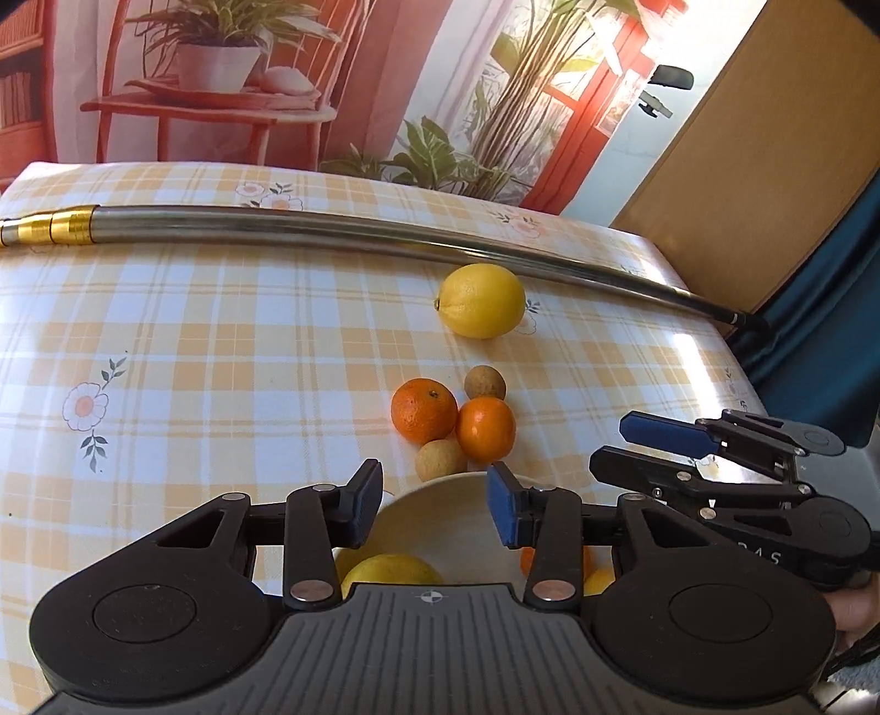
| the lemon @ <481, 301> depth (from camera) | 0.266m |
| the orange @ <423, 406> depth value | 0.217m |
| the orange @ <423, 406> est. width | 0.036m |
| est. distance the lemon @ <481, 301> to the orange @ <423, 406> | 0.089m |
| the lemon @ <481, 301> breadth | 0.062m |
